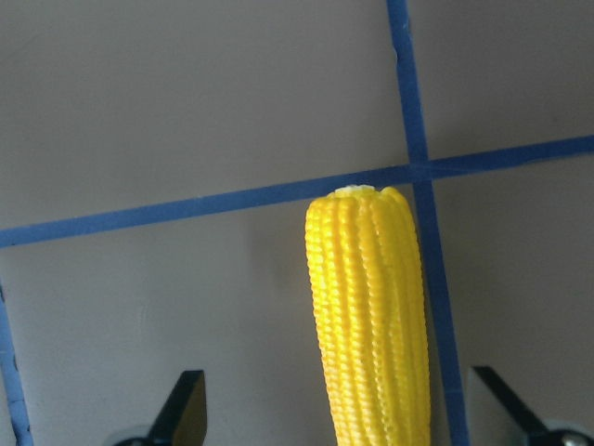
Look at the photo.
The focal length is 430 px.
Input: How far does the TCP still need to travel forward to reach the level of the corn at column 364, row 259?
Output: 2.4 centimetres.
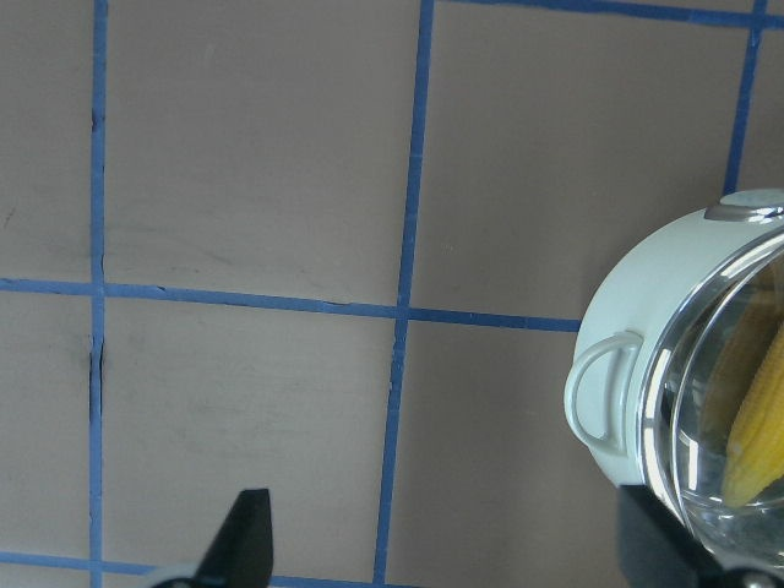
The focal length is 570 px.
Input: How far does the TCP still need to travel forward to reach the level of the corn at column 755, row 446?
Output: 21.1 centimetres.
